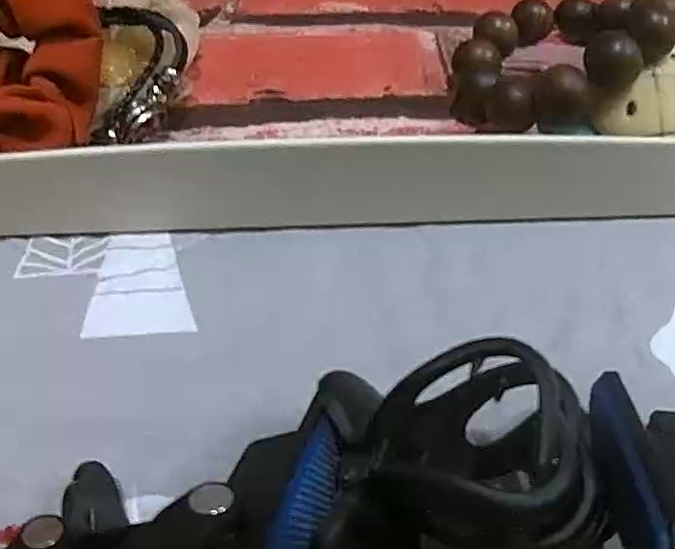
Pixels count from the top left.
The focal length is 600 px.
A straight line from the white tray near (368, 185) to the orange scrunchie near (0, 49) would be 15 cm long.
A straight line from the point at (487, 88) to the point at (296, 210) would be 8 cm long.
A straight line from the point at (7, 301) to the point at (67, 402) would be 5 cm long.
A straight line from the point at (507, 503) to the point at (12, 10) would be 20 cm long.
